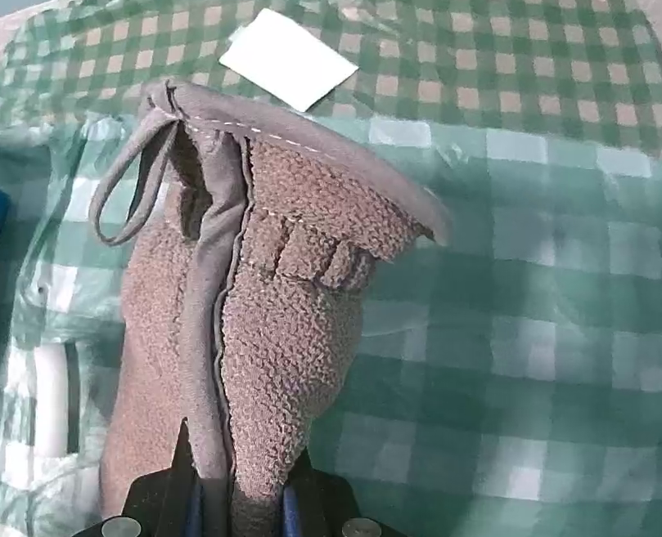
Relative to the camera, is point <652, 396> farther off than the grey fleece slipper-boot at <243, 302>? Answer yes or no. Yes
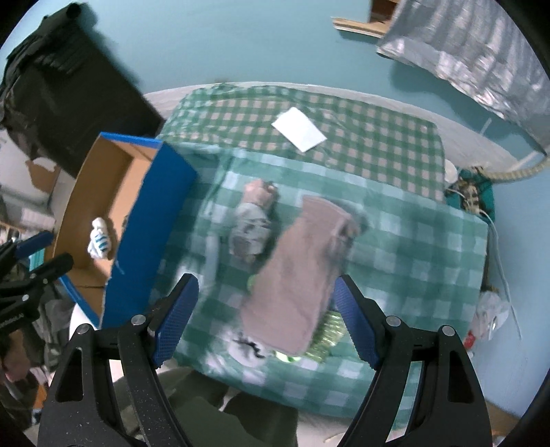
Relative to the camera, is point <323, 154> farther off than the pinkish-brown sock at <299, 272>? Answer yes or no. Yes
